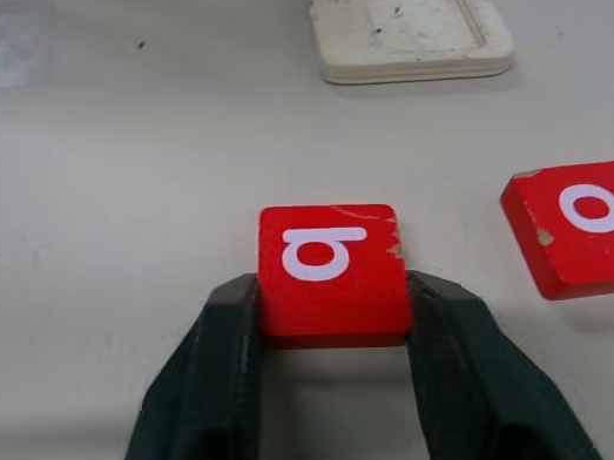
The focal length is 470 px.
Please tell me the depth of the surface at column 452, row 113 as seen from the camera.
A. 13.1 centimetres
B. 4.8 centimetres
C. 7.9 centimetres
A.
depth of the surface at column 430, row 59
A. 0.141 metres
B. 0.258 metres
A.
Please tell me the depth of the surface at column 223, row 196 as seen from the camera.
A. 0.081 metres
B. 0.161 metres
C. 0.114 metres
C.
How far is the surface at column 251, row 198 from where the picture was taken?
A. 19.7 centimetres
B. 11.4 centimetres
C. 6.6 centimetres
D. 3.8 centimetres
B.
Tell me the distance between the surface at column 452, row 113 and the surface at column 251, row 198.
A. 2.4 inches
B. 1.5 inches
A.
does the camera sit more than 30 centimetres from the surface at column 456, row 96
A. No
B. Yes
A.
